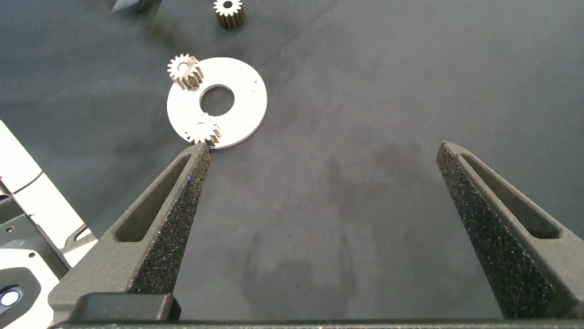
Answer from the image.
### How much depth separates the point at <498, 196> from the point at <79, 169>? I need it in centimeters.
29.8cm

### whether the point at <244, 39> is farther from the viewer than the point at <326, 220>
yes

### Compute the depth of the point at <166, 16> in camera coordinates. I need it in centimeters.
46.1cm

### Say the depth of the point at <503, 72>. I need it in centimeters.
42.2cm

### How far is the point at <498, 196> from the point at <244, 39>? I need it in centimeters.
42.8cm

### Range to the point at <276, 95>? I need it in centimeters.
41.8cm

